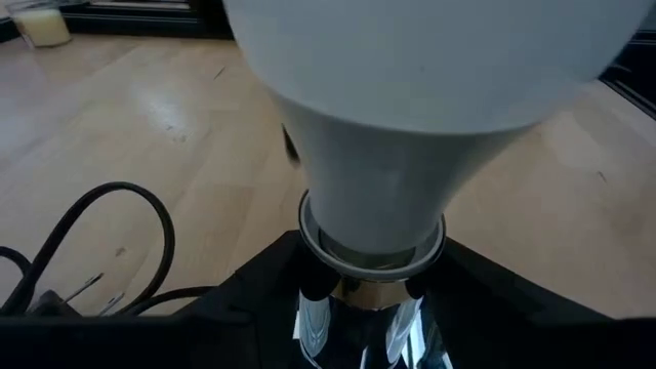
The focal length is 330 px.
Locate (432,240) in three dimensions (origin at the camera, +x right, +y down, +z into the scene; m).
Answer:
(0.027, 0.014, 0.087)

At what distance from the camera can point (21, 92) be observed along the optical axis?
1.008ft

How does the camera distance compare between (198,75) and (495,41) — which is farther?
(198,75)

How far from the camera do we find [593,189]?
216mm

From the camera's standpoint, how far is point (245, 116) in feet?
0.92

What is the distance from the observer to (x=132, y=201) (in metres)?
0.20

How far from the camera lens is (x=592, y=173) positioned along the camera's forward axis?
9.01 inches

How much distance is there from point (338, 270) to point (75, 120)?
0.964ft

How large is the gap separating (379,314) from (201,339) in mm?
67

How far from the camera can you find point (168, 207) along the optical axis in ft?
0.64

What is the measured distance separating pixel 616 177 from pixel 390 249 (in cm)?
23.8

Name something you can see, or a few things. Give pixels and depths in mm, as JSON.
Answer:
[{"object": "chrome stem", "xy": [354, 319], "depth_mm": 98}]

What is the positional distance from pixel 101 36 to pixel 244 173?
372 millimetres

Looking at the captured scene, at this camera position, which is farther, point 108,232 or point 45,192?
point 45,192

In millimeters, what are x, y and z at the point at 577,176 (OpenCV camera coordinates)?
(169, -7, 225)

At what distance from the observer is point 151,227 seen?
183mm

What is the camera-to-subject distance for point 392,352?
110mm

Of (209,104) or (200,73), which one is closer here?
(209,104)
